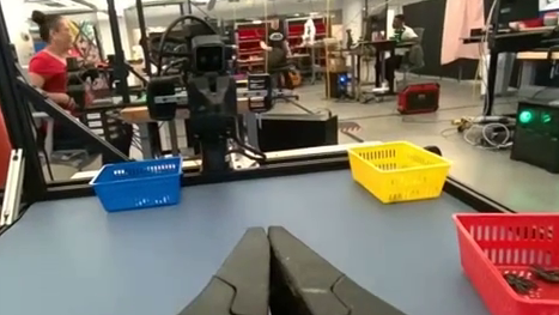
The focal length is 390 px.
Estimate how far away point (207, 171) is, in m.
0.76
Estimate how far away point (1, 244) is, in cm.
58.6
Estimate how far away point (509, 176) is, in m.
2.57
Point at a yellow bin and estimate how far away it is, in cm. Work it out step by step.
Location: (400, 171)
Endpoints: (352, 176), (450, 166)
Span in pixels = √((450 - 352)² + (176 - 166)²) = 99 px
True span ≈ 15.3 cm
Distance from the camera = focal length × true span / span in pixels = 390 × 15.3 / 99 = 60.3 cm
